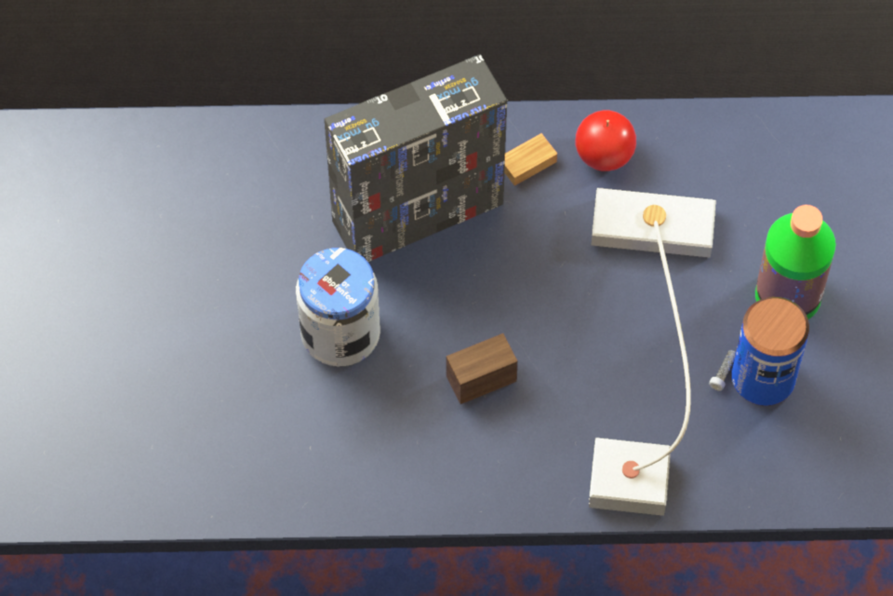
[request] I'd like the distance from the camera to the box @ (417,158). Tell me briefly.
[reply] Roughly 2.62 metres.
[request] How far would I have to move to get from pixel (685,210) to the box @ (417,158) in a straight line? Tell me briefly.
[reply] Somewhere around 0.32 metres.
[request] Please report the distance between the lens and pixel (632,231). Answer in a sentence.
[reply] It's 2.74 metres away.
